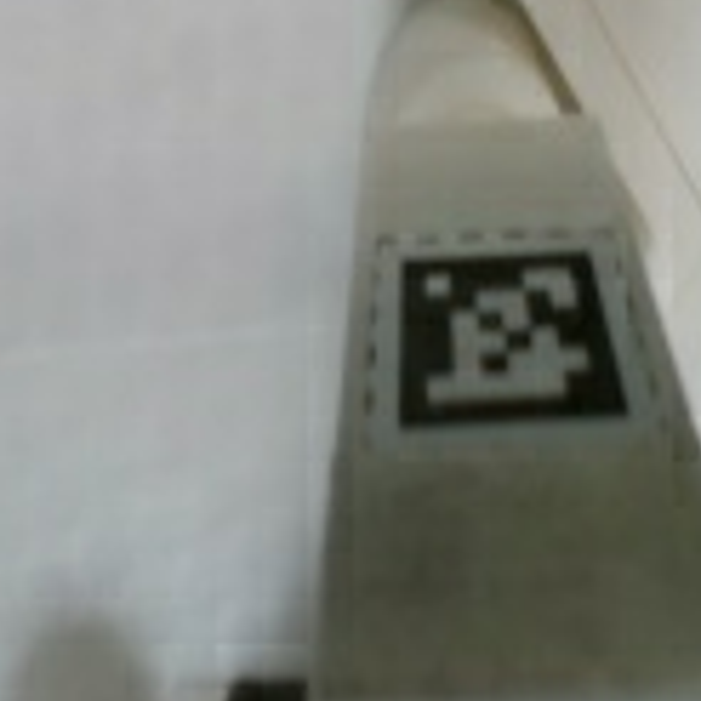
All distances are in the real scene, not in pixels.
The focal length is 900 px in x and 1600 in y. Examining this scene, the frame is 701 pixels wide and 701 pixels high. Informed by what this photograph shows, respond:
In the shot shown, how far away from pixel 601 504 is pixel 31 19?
0.115 metres

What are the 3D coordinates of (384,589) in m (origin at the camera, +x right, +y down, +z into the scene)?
(0.002, 0.010, 0.065)

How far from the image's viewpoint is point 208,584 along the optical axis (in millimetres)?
175

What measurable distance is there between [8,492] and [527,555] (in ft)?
0.423

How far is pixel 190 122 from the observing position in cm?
15.5

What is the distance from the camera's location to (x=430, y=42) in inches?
5.36

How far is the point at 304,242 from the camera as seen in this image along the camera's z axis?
6.27 inches

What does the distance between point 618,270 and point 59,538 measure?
11.9 centimetres

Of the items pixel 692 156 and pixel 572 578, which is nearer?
pixel 572 578

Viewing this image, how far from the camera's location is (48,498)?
0.171 meters

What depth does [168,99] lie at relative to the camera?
0.505 ft

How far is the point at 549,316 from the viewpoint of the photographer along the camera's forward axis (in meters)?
0.083

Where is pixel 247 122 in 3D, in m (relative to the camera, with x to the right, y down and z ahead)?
(-0.017, -0.022, 0.155)

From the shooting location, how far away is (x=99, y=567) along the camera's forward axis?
6.87 inches

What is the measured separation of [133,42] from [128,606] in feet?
0.200

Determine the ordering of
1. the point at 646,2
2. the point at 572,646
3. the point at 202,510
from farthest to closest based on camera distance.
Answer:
1. the point at 202,510
2. the point at 646,2
3. the point at 572,646

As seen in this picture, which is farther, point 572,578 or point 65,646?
point 65,646

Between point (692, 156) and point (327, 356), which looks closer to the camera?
point (692, 156)

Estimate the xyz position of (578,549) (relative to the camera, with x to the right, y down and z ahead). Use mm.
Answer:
(17, 8, 66)

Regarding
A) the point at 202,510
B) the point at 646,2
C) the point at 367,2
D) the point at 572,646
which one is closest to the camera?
the point at 572,646

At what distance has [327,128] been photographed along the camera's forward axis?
0.506 feet

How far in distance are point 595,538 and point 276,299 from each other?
10.1 centimetres
